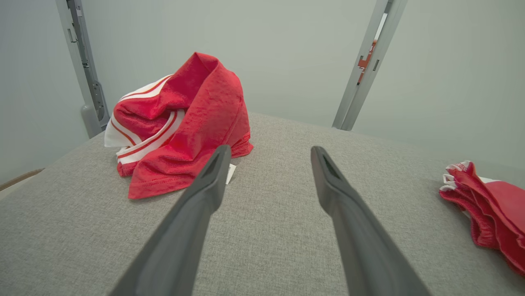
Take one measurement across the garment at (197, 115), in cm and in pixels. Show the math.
Real size ≈ 16.5 cm
Endpoints: (117, 159), (242, 92)
Size in the image = √((242 − 117)² + (159 − 92)²) = 142 px
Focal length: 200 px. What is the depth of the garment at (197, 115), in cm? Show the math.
Distance from the camera = focal length × real size ÷ size in the image = 200 × 16.5 ÷ 142 = 23.2 cm
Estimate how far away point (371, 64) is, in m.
0.639
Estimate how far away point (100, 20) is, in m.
0.678
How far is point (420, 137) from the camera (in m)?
0.737
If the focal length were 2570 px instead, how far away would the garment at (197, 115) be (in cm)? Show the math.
Distance from the camera = focal length × real size ÷ size in the image = 2570 × 16.5 ÷ 142 = 298.6 cm
